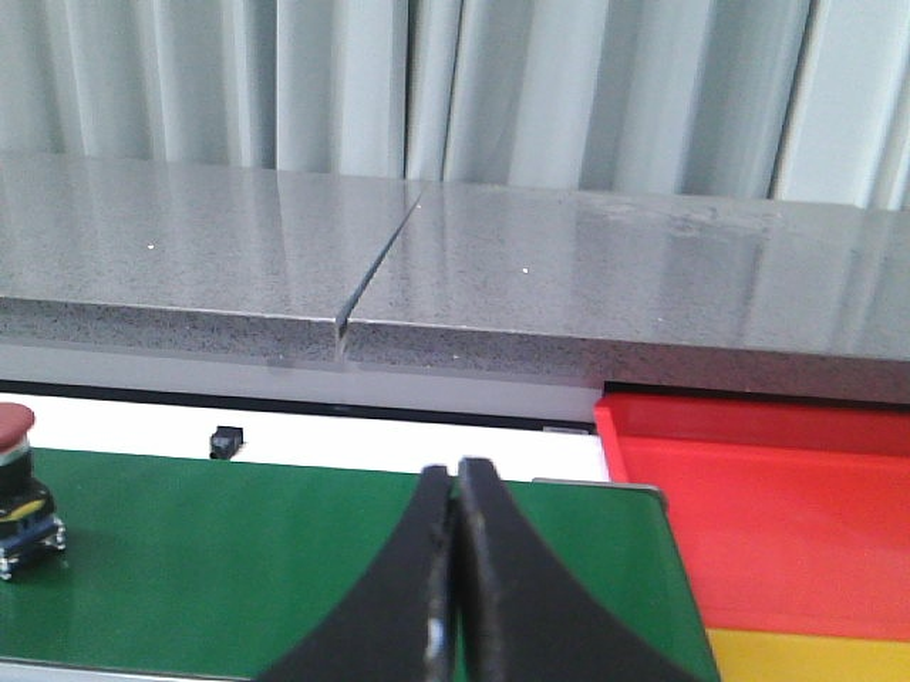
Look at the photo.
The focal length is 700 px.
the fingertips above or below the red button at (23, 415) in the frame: below
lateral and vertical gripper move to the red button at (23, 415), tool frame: 20.0 cm left, 8.2 cm down
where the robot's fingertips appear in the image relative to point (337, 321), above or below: below
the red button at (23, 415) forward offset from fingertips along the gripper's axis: 18.9 cm
